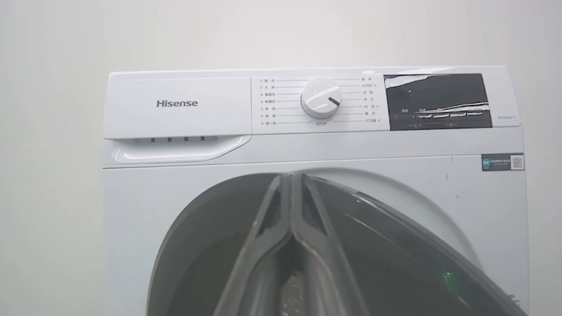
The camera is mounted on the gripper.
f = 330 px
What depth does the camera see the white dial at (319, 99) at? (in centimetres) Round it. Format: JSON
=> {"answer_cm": 44}
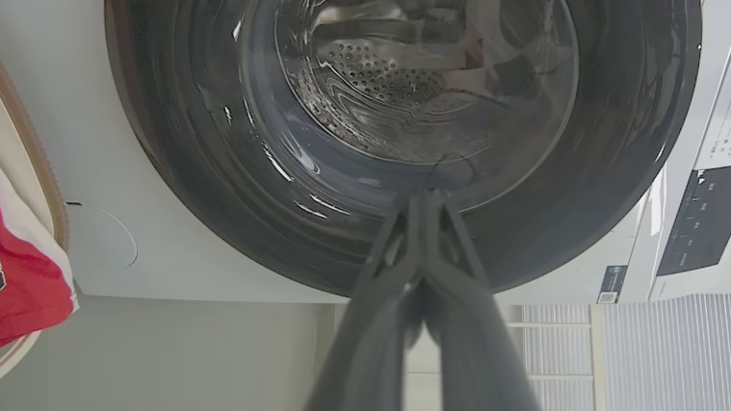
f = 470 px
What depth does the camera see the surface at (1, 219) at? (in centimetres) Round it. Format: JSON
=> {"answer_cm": 45}
